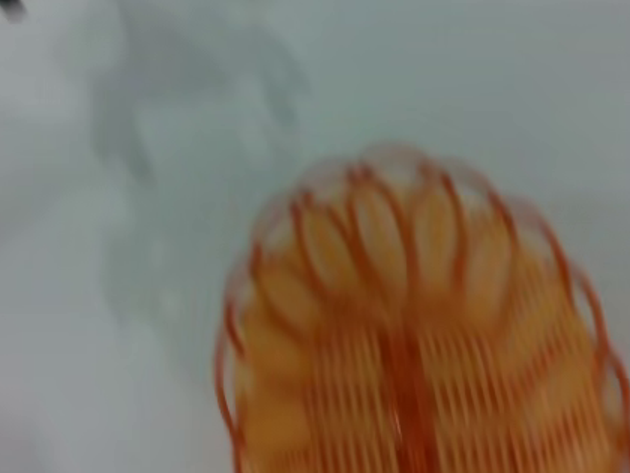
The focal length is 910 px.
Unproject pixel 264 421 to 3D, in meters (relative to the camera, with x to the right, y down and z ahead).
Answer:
(-0.018, 0.065, 0.320)

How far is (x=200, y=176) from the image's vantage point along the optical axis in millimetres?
431

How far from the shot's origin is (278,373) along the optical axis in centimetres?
33.7

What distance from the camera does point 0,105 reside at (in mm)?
458

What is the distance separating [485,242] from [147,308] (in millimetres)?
146

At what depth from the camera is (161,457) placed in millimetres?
355

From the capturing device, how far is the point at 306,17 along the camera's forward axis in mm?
486

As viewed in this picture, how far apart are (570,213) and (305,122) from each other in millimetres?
134

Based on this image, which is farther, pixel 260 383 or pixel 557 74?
pixel 557 74

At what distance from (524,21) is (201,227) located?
0.674ft

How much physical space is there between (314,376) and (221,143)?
14.4cm

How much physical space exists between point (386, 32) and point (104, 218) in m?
0.177

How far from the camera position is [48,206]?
0.423 m

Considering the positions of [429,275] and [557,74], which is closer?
[429,275]

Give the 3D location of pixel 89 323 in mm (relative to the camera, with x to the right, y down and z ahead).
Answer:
(-96, 37, 389)

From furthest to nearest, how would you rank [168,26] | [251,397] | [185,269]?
[168,26] → [185,269] → [251,397]

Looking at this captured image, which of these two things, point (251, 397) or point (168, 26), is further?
point (168, 26)

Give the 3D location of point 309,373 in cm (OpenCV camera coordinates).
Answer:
(-0.2, 5.2, 34.7)

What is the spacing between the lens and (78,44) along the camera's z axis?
480 mm

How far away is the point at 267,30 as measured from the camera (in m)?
0.482

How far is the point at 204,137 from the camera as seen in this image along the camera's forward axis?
1.455ft

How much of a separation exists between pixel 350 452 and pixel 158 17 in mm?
271

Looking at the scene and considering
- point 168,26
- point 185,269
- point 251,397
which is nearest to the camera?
point 251,397
